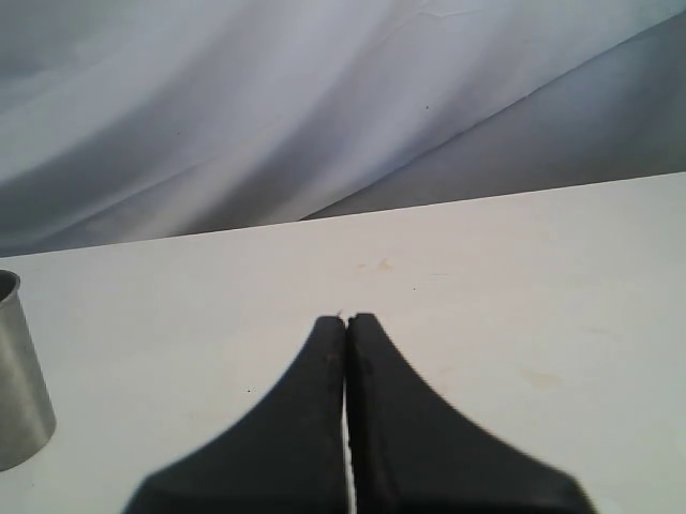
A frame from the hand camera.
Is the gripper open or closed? Closed, or very nearly
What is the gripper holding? Nothing visible
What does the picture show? Two dark gripper fingers point over a mostly bare white tabletop, with a silver metal cup-like container at the left edge and a pale grey fabric-like backdrop behind.
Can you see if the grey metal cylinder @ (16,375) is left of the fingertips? yep
